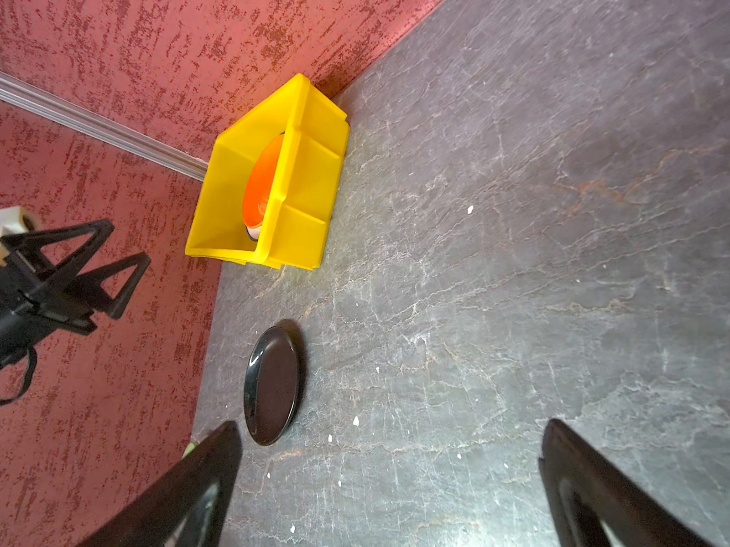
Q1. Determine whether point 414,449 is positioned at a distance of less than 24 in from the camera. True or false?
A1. true

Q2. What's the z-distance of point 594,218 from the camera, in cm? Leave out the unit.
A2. 20.9

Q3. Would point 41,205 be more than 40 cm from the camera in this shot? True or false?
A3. true

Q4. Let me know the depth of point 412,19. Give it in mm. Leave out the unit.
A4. 426

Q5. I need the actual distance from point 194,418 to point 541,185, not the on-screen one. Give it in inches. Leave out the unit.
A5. 29.9

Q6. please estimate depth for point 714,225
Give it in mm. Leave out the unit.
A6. 163

